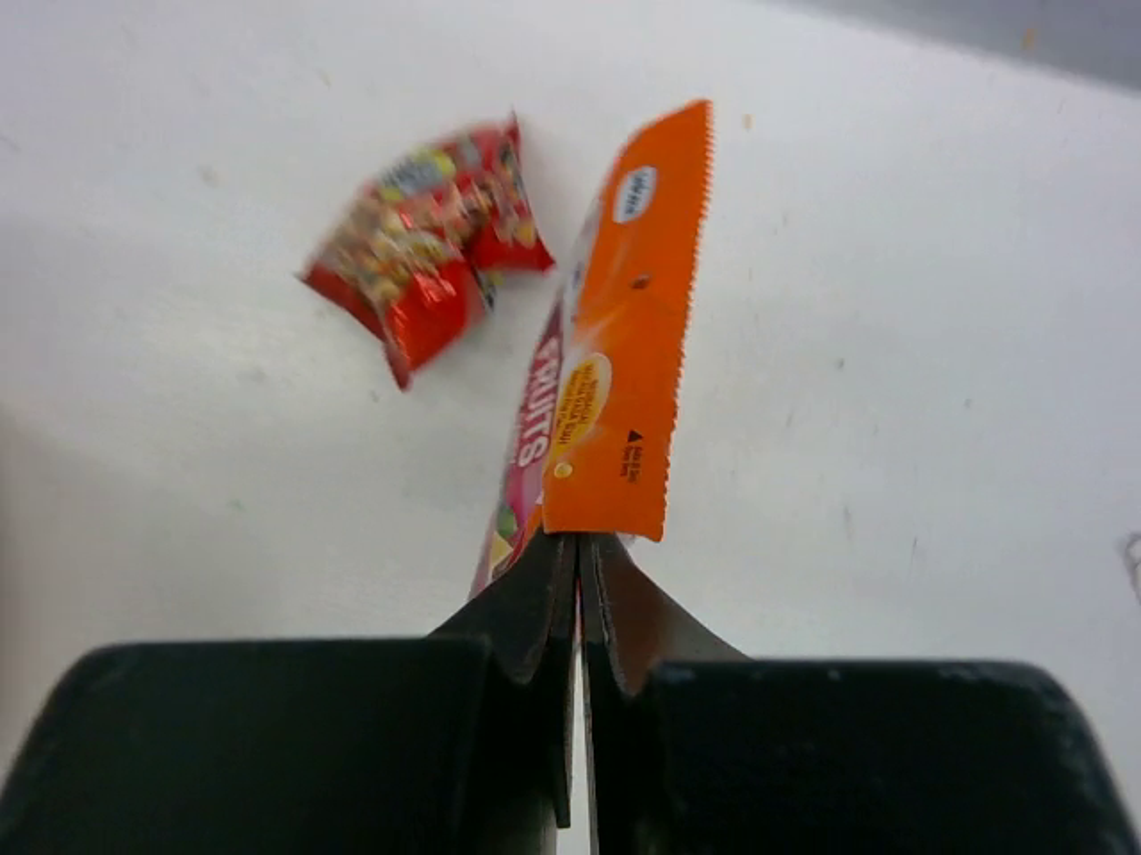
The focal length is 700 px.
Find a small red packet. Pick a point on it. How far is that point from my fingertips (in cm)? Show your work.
Where the fingertips would meet: at (578, 523), depth ~ 14.9 cm
Small red packet: at (425, 241), depth ~ 28.6 cm
Ahead = object depth - fingertip depth = 28.6 - 14.9 = 13.7 cm
Right of the fingertips ~ -6.4 cm
Down from the fingertips ~ -9.9 cm
Total distance = sqrt(ahead**2 + right**2 + down**2) = sqrt(13.7**2 + (-6.4)**2 + (-9.9)**2) = 18.1 cm
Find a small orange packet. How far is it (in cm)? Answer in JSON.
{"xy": [624, 383], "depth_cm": 12.4}
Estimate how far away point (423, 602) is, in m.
0.35
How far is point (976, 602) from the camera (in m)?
0.38
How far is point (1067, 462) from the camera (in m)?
0.38
